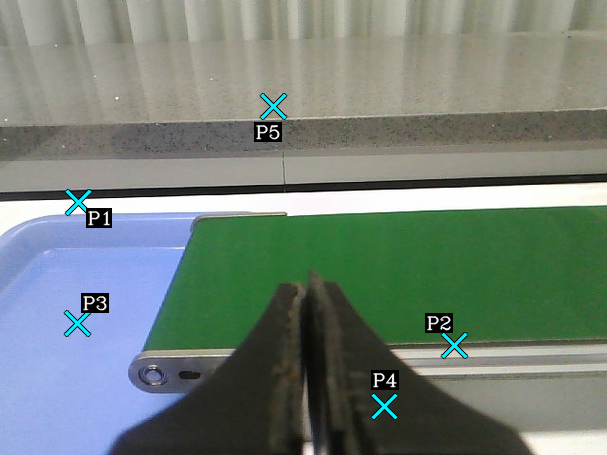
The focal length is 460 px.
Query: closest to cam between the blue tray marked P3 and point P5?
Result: blue tray marked P3
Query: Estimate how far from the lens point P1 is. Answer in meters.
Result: 0.581
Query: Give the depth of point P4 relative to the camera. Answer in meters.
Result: 0.065
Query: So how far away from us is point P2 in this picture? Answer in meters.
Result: 0.257
